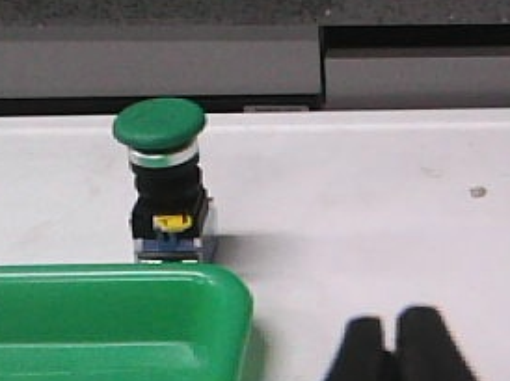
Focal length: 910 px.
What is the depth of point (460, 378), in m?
0.09
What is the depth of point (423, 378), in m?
0.09
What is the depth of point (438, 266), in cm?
42.3
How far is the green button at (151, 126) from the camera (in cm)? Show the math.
Physical size ≈ 3.7 cm
Edge pixels: (114, 126), (203, 126)
Size in the image = 203 - 114 = 89 px
Depth = focal length * physical size / size in the image = 910 * 3.7 / 89 = 37.8 cm
